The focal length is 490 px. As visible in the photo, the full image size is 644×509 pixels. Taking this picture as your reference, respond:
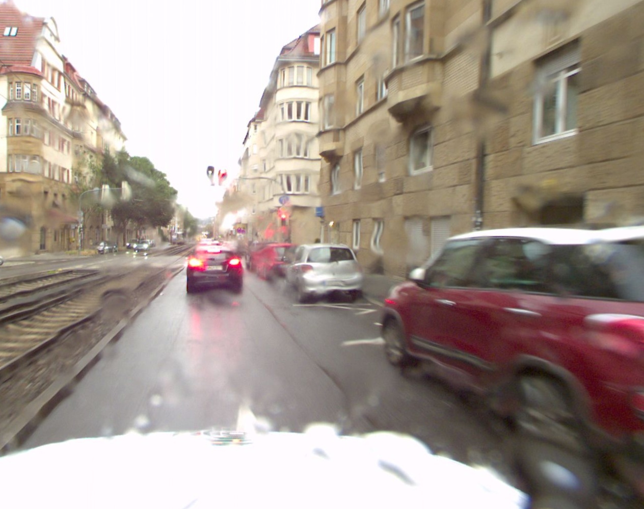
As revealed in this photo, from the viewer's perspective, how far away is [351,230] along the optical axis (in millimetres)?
24439

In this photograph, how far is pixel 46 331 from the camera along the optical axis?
7.86m

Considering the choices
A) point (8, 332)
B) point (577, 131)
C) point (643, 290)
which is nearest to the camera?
point (643, 290)

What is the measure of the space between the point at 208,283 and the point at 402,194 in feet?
25.9

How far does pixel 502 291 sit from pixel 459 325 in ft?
2.08

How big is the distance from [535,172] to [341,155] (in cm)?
1494

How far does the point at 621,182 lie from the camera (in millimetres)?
9547

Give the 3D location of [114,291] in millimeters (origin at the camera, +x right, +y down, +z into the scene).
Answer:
(-6662, 1192, 14798)

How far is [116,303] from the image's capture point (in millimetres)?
11539

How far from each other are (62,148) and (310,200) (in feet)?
91.0

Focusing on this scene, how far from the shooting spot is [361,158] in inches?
928

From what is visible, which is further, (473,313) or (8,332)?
(8,332)

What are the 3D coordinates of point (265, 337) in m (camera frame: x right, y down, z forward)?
(-0.94, 1.27, 7.72)

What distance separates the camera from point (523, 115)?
12.0 m

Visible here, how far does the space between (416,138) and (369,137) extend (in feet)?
13.8

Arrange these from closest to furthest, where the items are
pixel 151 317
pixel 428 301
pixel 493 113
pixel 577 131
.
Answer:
pixel 428 301
pixel 151 317
pixel 577 131
pixel 493 113

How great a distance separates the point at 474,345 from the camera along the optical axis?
4572 mm

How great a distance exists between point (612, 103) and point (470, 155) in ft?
14.9

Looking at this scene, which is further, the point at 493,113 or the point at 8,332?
the point at 493,113

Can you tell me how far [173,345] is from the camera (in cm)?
688

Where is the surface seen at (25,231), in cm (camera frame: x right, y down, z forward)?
(-2762, -207, 4110)

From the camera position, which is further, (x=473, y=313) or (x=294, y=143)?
(x=294, y=143)

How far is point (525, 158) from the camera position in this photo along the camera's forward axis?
12.0 metres
